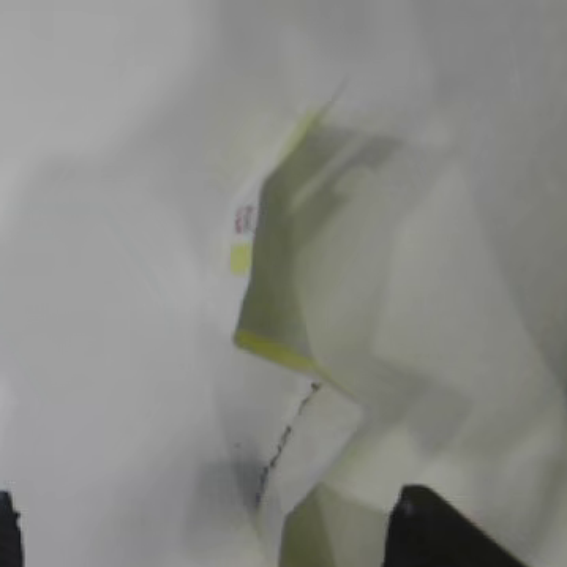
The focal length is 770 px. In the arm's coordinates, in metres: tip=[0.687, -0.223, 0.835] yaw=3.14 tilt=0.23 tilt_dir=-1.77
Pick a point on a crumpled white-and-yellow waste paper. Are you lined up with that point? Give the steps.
Crumpled white-and-yellow waste paper: pixel (322, 394)
Going straight down, the gripper lands at: (188, 434)
Error right in the image: about 0.028 m
Error up in the image: about 0.008 m
Image right, in the arm's axes = (cos(yaw), sin(yaw)) = (cos(3.14), sin(3.14)) = (-1.000, 0.002)
Image up, in the arm's axes = (-sin(yaw), cos(yaw)) = (-0.002, -1.000)
Move = error right * image right + error up * image up = 0.028 * (-1.000, 0.002) + 0.008 * (-0.002, -1.000) = (-0.028, -0.008) m
Goal = tip + move = (0.687, -0.223) + (-0.028, -0.008) = (0.659, -0.231) m
Length of the move = sqrt((-0.028)^2 + (-0.008)^2) = 0.029 m
Lined up (within 0.02 m)? 0.029 >= 0.02, so no
